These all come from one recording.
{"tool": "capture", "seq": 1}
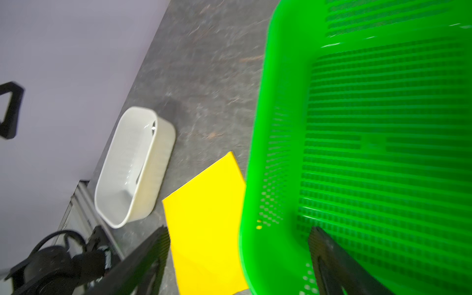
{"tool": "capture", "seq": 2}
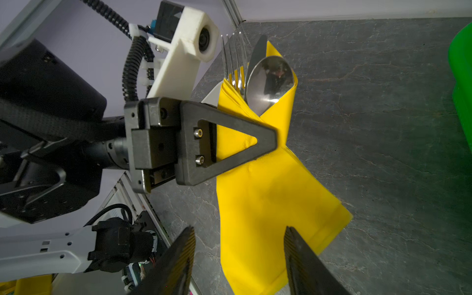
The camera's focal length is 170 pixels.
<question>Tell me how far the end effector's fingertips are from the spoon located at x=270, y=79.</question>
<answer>104 mm.</answer>
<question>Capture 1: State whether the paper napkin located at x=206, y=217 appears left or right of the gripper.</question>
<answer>Left.</answer>
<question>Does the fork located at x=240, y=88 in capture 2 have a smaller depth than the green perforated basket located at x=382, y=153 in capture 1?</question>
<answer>Yes.</answer>
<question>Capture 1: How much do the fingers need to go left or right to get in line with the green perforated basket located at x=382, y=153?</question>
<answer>Right 189 mm.</answer>
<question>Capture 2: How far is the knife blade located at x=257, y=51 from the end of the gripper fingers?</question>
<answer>125 mm.</answer>
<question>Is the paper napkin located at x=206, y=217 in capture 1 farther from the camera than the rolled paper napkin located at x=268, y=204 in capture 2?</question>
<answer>Yes.</answer>
